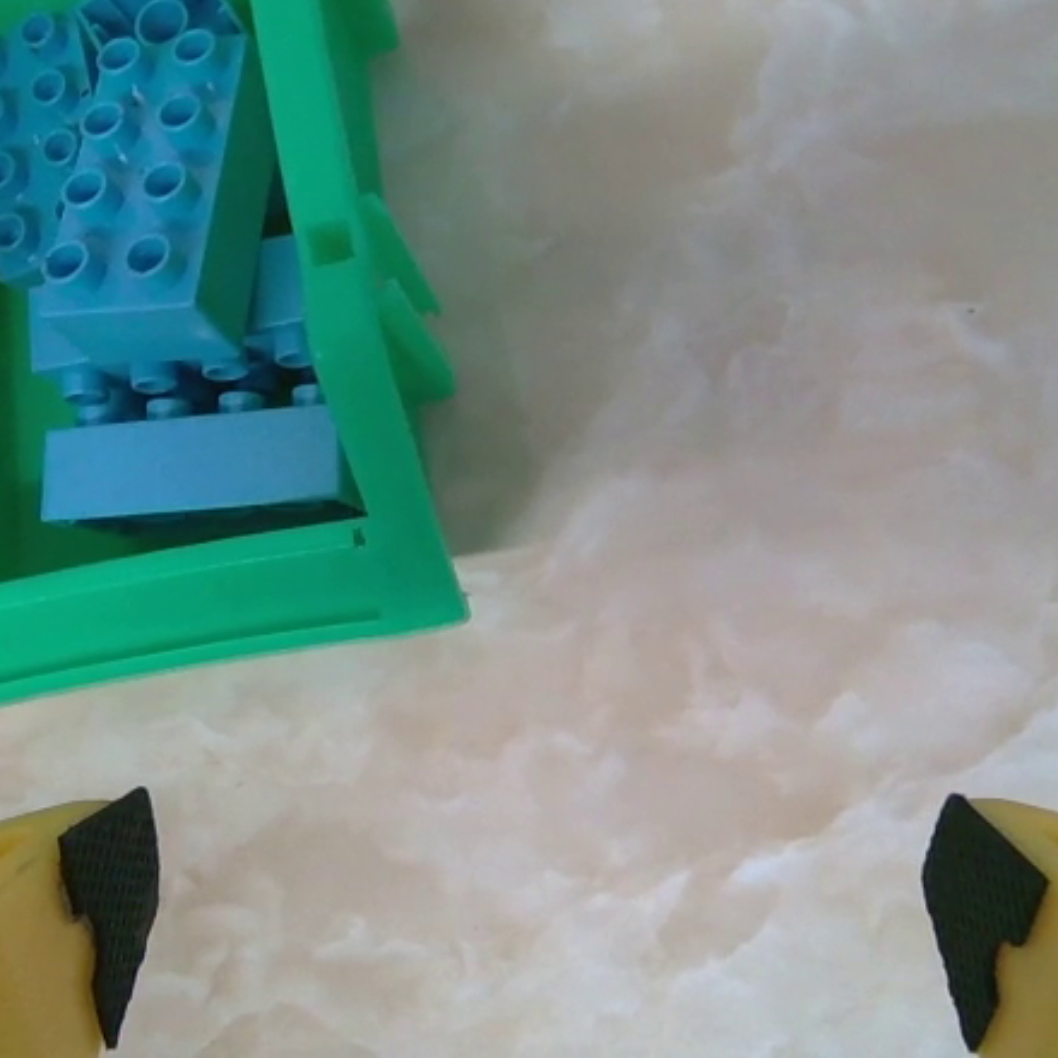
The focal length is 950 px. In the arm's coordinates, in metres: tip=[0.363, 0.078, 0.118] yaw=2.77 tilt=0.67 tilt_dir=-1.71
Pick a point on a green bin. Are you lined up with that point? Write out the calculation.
Green bin: at (340, 602)
Where the gripper would land if it went straight down: (628, 757)
Error right in the image: about -0.050 m
Error up in the image: about 0.031 m
Image right, in the arm's axes = (cos(yaw), sin(yaw)) = (cos(2.77), sin(2.77)) = (-0.932, 0.363)
Image up, in the arm's axes = (-sin(yaw), cos(yaw)) = (-0.363, -0.932)
Move = error right * image right + error up * image up = -0.050 * (-0.932, 0.363) + 0.031 * (-0.363, -0.932) = (0.035, -0.047) m
Target = tip + move = (0.363, 0.078) + (0.035, -0.047) = (0.398, 0.031) m
Length of the move = sqrt(0.035^2 + (-0.047)^2) = 0.059 m
Lined up (within 0.02 m)? 0.059 >= 0.02, so no
